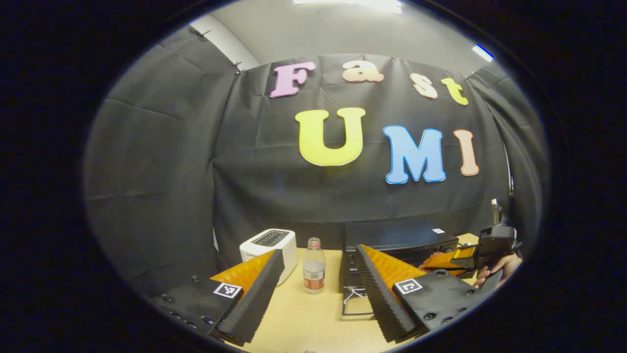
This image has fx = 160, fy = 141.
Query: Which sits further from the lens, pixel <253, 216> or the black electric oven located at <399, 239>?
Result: pixel <253, 216>
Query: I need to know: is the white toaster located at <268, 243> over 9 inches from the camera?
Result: yes
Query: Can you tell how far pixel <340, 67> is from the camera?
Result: 29.4 inches
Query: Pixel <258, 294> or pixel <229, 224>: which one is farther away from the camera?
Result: pixel <229, 224>
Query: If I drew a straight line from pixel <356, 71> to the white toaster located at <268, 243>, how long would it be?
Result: 44.1 inches
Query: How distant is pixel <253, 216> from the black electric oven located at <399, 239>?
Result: 27.4 inches
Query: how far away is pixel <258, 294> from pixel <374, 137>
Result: 30.3 inches
